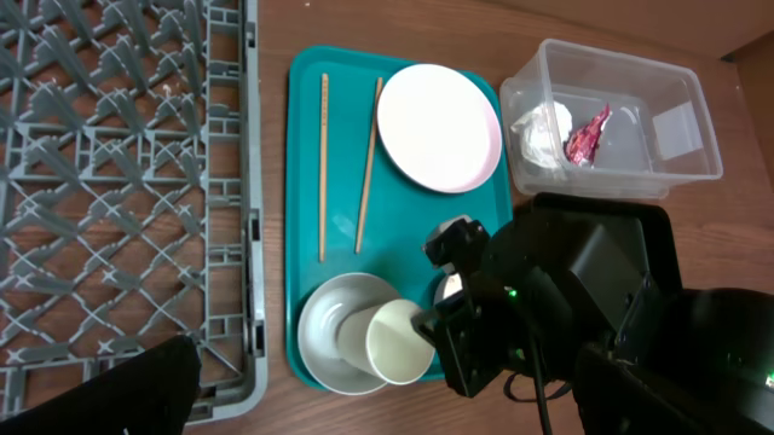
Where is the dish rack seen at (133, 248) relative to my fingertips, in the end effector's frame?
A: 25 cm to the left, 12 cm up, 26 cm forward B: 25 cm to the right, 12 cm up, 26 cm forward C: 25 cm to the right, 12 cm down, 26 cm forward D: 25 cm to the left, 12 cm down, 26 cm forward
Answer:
D: 25 cm to the left, 12 cm down, 26 cm forward
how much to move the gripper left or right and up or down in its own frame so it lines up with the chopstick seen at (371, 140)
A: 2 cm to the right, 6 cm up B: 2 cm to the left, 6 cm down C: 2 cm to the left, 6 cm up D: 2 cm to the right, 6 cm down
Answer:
B: 2 cm to the left, 6 cm down
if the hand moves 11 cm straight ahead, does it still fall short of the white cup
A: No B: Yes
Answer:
B: Yes
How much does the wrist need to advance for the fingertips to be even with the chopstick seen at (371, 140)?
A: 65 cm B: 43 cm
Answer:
B: 43 cm
